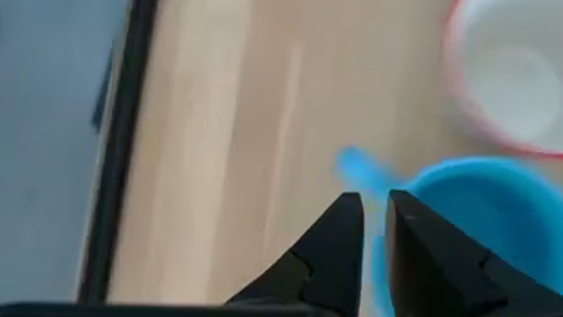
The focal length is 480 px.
Along the camera's viewing axis, the spot at <52, 114> is 61 inches out.
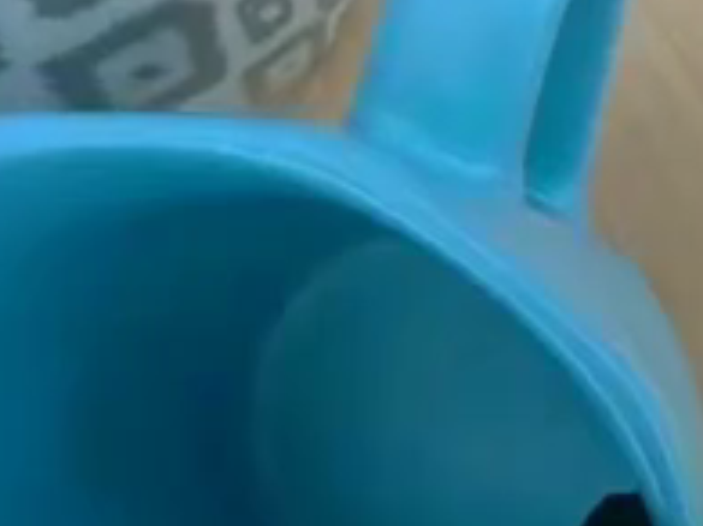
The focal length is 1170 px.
Along the camera's viewing axis, the spot at <618, 207> is 7 inches out.
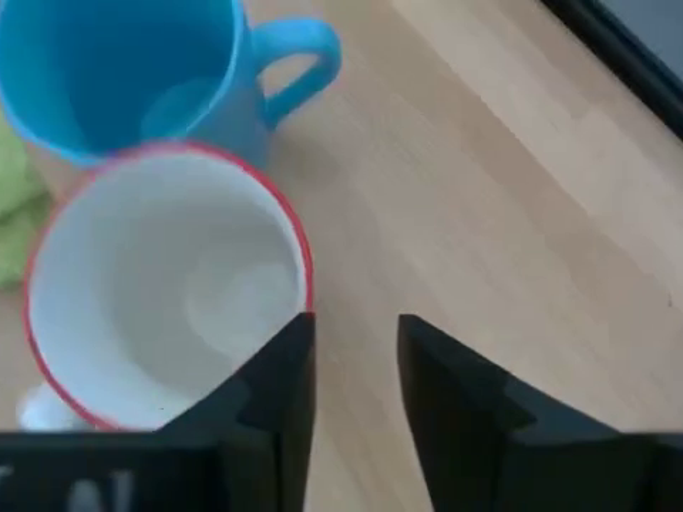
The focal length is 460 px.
Along the camera's viewing axis, the spot at <20, 206> is 14 inches out.
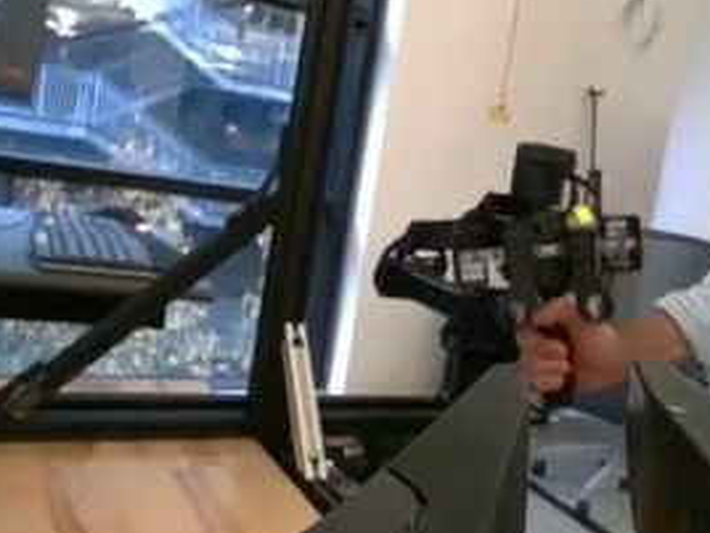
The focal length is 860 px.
Along the camera's viewing axis, the spot at <311, 136> is 31 inches out.
